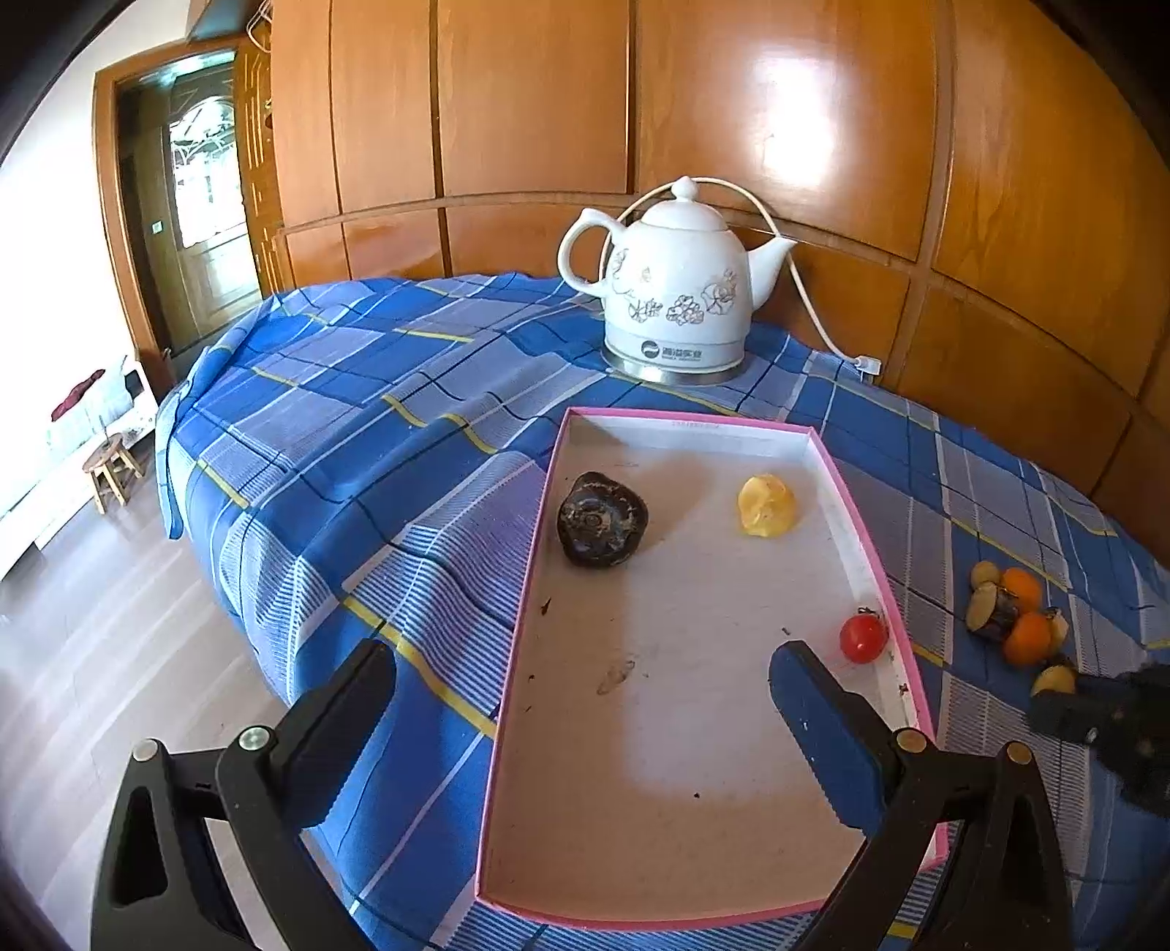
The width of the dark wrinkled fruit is 4.7 cm.
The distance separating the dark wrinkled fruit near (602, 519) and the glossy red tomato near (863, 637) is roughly 15.2 cm.
